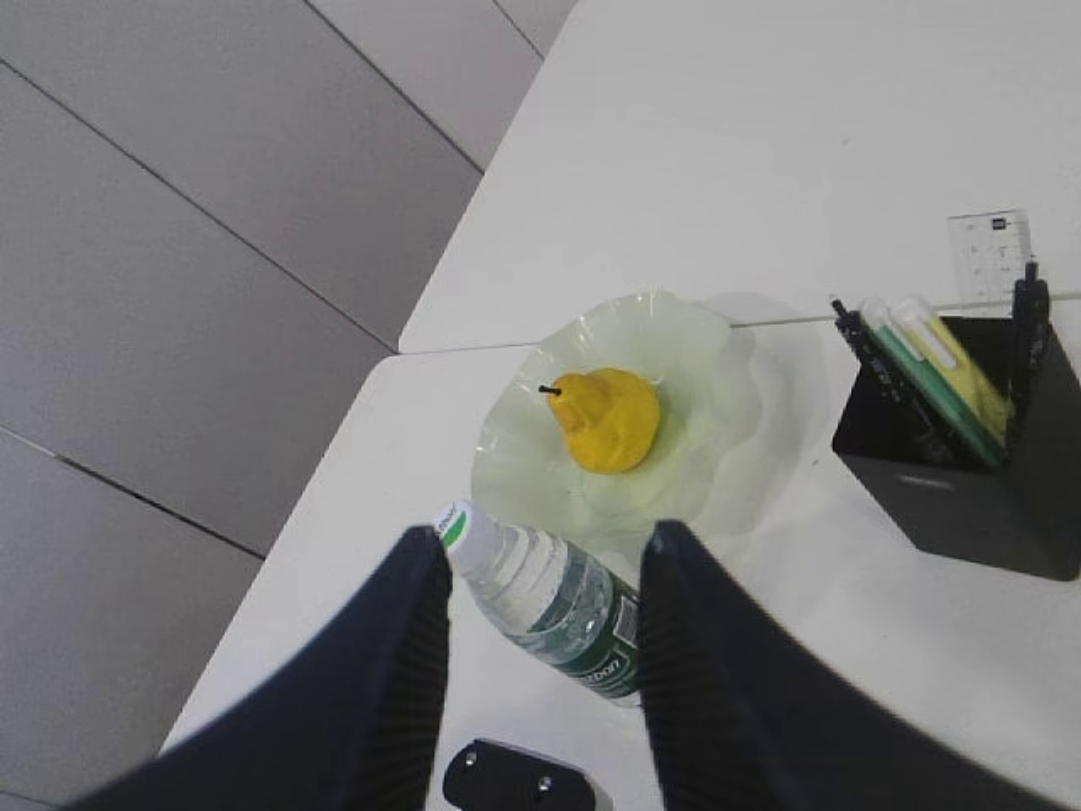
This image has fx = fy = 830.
**Suppose the picture is drawn on a screen starting at its top row. Which shows up first, the bottle at pixel [549, 598] or the yellow pear?**
The yellow pear

**Scanning this photo from top to bottom, which do you reach first, the yellow pear or the bottle at pixel [549, 598]?**
The yellow pear

